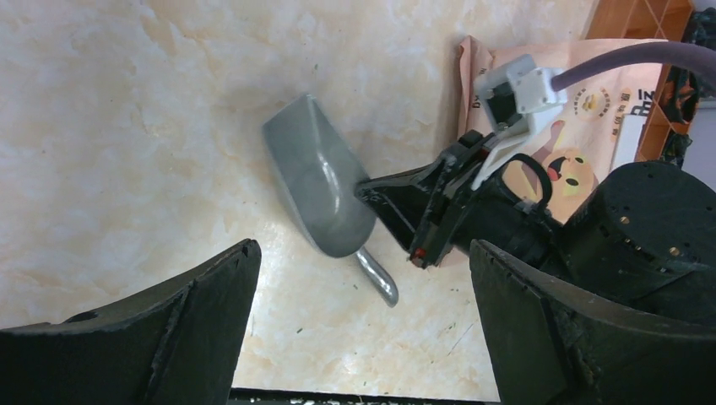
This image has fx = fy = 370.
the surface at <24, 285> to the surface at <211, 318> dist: 221 mm
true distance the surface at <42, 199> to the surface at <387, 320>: 328 mm
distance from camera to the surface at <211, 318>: 104 mm
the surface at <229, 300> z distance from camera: 116 mm
